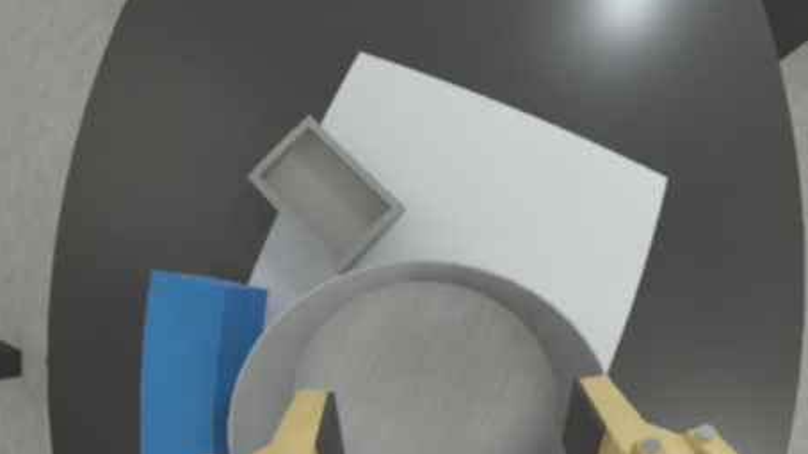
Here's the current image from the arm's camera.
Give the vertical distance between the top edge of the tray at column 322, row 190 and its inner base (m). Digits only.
0.008
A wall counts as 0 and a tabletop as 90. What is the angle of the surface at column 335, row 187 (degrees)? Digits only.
90
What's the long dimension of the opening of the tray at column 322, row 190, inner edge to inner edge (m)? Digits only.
0.064
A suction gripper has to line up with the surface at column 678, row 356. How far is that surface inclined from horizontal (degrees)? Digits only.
0
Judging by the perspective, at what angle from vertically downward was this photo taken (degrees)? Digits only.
9
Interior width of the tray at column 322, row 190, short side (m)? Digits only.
0.038
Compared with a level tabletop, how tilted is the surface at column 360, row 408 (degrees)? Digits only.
0
